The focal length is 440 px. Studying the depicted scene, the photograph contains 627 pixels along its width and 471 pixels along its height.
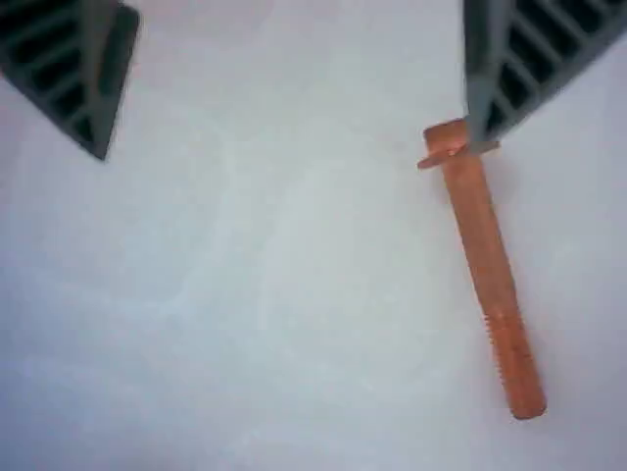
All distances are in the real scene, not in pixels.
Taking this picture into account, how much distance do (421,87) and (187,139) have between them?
12.4 cm

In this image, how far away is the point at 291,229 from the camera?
23.8cm

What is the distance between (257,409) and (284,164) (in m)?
0.14

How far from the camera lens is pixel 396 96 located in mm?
231

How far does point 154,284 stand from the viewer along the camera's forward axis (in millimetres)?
241

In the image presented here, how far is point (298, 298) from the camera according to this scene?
24.3 cm

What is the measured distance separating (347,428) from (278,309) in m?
0.08

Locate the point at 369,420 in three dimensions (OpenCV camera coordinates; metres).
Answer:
(0.037, 0.107, 0.251)

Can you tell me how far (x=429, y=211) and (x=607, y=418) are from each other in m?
0.16

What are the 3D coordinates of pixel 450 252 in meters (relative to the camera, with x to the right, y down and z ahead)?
(0.079, 0.012, 0.241)

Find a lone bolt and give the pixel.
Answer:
[482, 270]

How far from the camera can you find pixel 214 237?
23.9 centimetres

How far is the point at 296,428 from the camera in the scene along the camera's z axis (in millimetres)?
250

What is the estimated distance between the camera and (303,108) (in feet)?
0.76

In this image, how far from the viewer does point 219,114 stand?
0.23 metres
